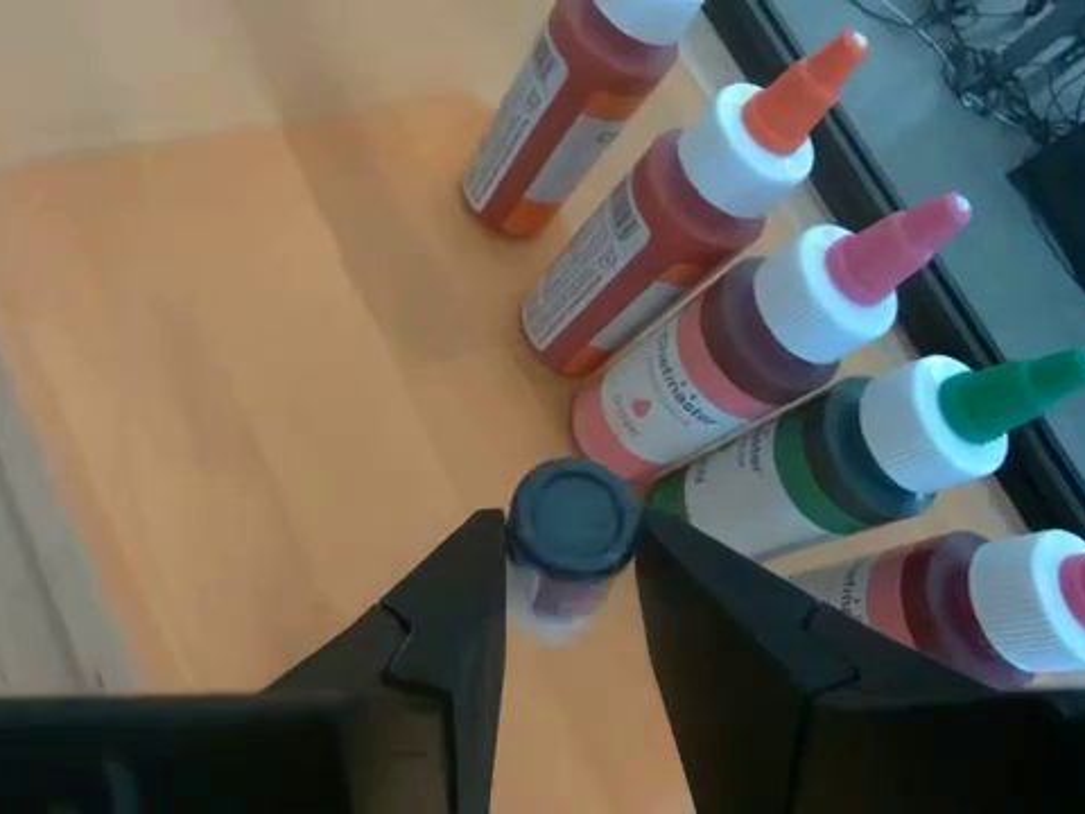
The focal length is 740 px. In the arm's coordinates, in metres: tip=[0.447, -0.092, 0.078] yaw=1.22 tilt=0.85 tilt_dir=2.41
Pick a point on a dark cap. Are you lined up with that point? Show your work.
Dark cap: pixel (573, 521)
Spot straight below the gripper: (572, 535)
Gap right in the picture ≈ -0.003 m
Gap up in the picture ≈ 0.001 m
Picture right, in the arm's axes = (cos(yaw), sin(yaw)) = (cos(1.22), sin(1.22)) = (0.344, 0.939)
Picture up, in the arm's axes = (-sin(yaw), cos(yaw)) = (-0.939, 0.344)
Move = gap right × picture right + gap up × picture up = -0.003 × (0.344, 0.939) + 0.001 × (-0.939, 0.344) = (-0.002, -0.002) m
Target = tip + move = (0.447, -0.092) + (-0.002, -0.002) = (0.445, -0.094) m
Length of the move = √((-0.002)² + (-0.002)²) = 0.003 m
Lined up (within 0.02 m)? 0.003 < 0.02, so yes
